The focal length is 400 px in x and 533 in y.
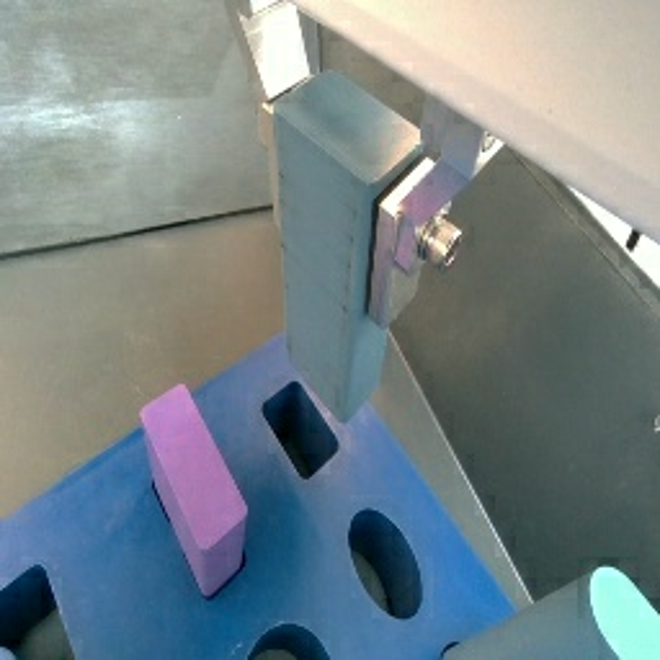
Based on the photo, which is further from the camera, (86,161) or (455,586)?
(86,161)

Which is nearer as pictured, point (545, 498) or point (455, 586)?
point (455, 586)

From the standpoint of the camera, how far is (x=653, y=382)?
0.720 feet

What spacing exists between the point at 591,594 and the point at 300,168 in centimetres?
12.8

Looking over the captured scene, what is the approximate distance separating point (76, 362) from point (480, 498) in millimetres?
300

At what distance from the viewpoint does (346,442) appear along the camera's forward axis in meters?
0.239

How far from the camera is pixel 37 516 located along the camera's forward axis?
184mm

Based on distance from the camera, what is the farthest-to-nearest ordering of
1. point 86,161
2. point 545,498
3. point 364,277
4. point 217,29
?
point 217,29, point 86,161, point 545,498, point 364,277

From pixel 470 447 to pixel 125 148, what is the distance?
1.093 feet

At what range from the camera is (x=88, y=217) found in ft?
1.072

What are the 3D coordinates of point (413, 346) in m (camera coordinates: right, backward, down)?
(0.077, -0.340, 0.011)

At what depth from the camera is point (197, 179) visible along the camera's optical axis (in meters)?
0.365

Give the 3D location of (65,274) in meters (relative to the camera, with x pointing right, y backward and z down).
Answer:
(-0.200, -0.310, -0.032)

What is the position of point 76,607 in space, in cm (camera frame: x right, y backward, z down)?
(-10.6, -17.1, 8.9)

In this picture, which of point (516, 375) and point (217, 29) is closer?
point (516, 375)

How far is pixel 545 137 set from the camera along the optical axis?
0.220 feet

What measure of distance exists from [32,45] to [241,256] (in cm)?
19.4

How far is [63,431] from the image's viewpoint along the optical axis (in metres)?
0.254

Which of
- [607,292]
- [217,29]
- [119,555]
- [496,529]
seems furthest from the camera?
[217,29]

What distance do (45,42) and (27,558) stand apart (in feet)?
0.939

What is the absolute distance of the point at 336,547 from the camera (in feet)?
0.682

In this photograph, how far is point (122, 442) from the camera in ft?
0.689

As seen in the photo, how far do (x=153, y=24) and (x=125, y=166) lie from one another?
9.4cm
